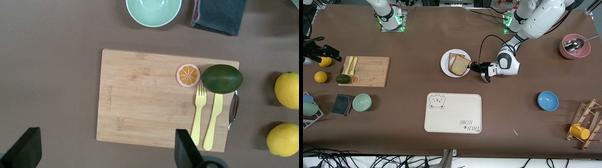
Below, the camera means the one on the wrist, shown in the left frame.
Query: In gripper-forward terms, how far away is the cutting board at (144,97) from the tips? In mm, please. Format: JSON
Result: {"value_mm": 387}
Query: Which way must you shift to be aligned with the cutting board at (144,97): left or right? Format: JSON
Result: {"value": "right"}
